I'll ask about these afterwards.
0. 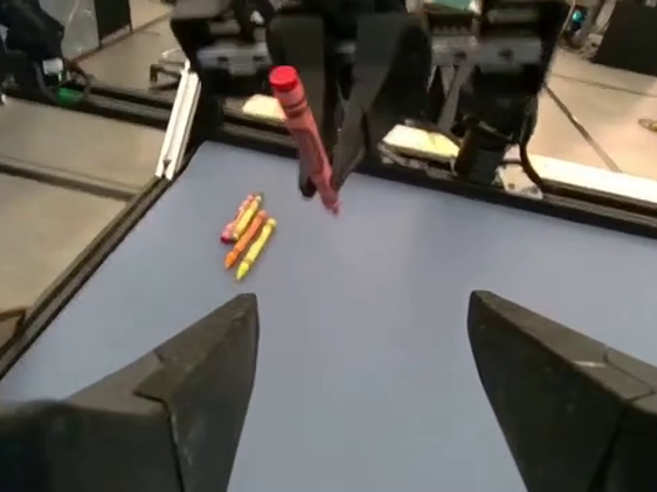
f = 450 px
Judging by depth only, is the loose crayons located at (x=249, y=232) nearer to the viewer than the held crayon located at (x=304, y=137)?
no
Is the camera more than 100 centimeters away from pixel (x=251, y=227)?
no
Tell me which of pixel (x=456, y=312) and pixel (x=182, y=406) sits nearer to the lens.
pixel (x=182, y=406)
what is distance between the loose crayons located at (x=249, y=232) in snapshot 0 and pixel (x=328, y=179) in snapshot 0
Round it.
28 centimeters
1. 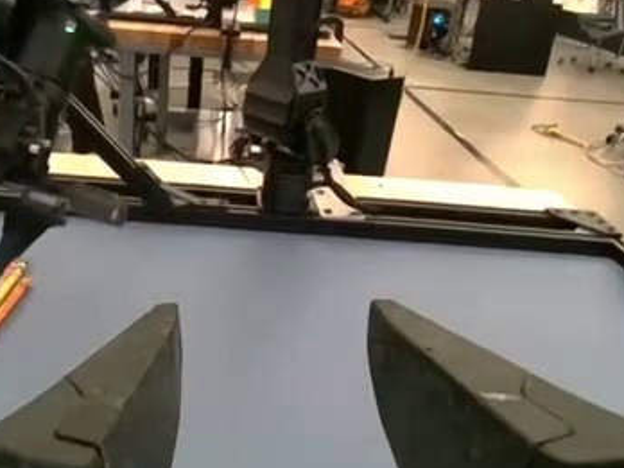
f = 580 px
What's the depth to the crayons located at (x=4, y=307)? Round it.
44 centimeters
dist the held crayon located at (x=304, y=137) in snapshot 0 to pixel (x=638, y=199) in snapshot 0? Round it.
65 centimeters
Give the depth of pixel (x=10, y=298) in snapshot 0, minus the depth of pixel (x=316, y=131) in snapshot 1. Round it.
67 centimeters
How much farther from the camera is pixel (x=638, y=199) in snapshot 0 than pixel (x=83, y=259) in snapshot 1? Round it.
8 centimeters
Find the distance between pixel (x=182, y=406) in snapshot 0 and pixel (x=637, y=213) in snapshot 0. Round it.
69 centimeters
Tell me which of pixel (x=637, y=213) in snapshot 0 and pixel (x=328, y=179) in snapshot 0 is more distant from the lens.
pixel (x=637, y=213) in snapshot 0
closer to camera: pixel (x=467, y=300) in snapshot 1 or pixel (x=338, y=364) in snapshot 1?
pixel (x=338, y=364) in snapshot 1
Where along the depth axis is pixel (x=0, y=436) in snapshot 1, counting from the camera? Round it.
6 centimeters
